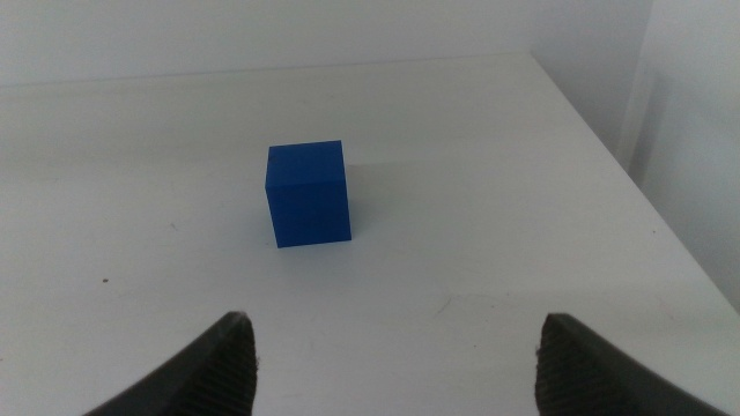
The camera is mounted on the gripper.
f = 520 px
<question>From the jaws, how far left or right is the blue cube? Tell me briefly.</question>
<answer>Probably 4.5 cm to the left.</answer>
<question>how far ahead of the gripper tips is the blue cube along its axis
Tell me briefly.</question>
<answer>That'd be 21.1 cm.</answer>
